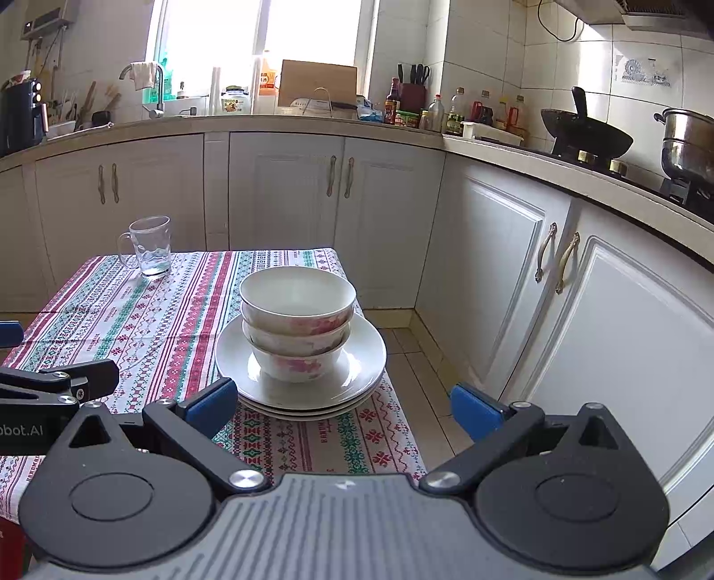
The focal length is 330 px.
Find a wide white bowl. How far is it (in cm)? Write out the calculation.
Pixel: (286, 345)
Opposite edges: (246, 337), (345, 338)
Apparent span = sqrt((345 - 246)^2 + (338 - 337)^2) = 99 px
Real span ≈ 9.1 cm
Distance = focal length * real span / apparent span = 330 * 9.1 / 99 = 30.3 cm
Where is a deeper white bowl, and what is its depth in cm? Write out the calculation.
Pixel: (291, 369)
Opposite edges: (257, 362), (337, 359)
Apparent span = sqrt((337 - 257)^2 + (362 - 359)^2) = 80 px
Real span ≈ 7.7 cm
Distance = focal length * real span / apparent span = 330 * 7.7 / 80 = 31.8 cm
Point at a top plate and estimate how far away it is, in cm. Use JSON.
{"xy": [363, 359], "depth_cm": 35.4}
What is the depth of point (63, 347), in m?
0.343
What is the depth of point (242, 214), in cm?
107.4
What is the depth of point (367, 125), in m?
0.951
